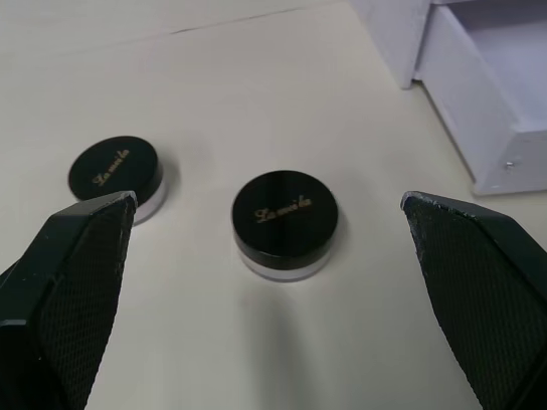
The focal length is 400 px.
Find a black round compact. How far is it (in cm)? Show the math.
Location: (286, 212)
Opposite edges: (285, 171), (285, 280)
Size in the image = 280 − 171 = 109 px
Actual size ≈ 5.7 cm
Depth = focal length × actual size ÷ size in the image = 400 × 5.7 ÷ 109 = 20.9 cm
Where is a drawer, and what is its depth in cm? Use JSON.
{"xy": [487, 66], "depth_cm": 20.4}
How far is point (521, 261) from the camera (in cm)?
6.4
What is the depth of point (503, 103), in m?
0.190
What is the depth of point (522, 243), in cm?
6.8
